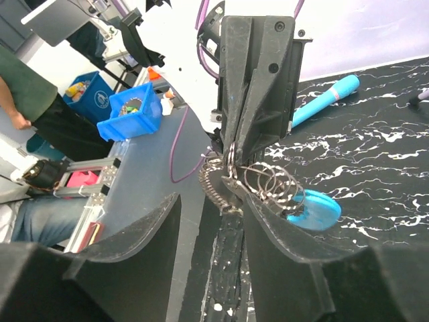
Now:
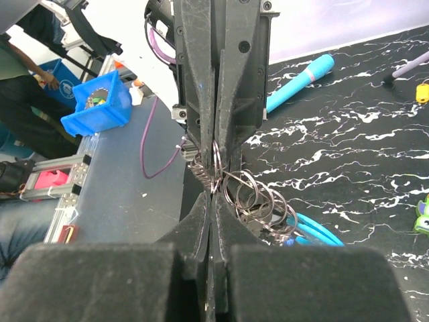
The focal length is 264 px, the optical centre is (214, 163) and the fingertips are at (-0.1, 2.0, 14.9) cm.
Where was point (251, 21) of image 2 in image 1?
[283, 47]
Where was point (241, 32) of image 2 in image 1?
[273, 56]
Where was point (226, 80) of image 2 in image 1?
[253, 95]
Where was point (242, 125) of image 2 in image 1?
[266, 134]
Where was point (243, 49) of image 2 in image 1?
[272, 70]
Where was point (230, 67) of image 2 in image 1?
[258, 84]
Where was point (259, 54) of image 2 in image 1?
[289, 74]
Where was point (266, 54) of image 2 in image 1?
[296, 73]
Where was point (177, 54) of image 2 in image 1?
[220, 68]
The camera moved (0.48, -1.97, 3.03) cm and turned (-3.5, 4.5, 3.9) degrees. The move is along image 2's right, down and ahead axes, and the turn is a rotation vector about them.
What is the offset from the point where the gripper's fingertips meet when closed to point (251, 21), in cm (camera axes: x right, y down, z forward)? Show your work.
Same point in image 1: (283, 47)
Lens distortion: small
With the camera's turn undone = (283, 47) rotated by (3.5, -4.5, -3.9) degrees = (254, 25)
Parallax in y = 25 - 21 = 4 px, too small to triangulate
Depth ≈ 16.8 cm
Right of the camera = (x - centre x) × depth / focal length = (251 - 214) × 16.8 / 264 = 2.4 cm
Down from the camera = (y - centre y) × depth / focal length = (21 - 163) × 16.8 / 264 = -9.0 cm
Offset = (right, down, depth) - fingertips = (2.4, -9.0, 16.8) - (-0.1, 2.0, 14.9) = (2.5, -11.0, 1.9) cm
Would closing now pinch that exact spot? no
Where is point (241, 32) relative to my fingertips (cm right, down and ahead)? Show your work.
Same point in image 1: (273, 56)
Lens distortion: small
With the camera's turn undone = (273, 56) rotated by (3.5, -4.5, -3.9) degrees = (245, 35)
Parallax in x = 245 - 241 = 4 px, too small to triangulate
Depth ≈ 16.8 cm
Right of the camera = (x - centre x) × depth / focal length = (241 - 214) × 16.8 / 264 = 1.7 cm
Down from the camera = (y - centre y) × depth / focal length = (32 - 163) × 16.8 / 264 = -8.3 cm
Offset = (right, down, depth) - fingertips = (1.7, -8.3, 16.8) - (-0.1, 2.0, 14.9) = (1.8, -10.3, 1.9) cm
Would closing now pinch that exact spot? no
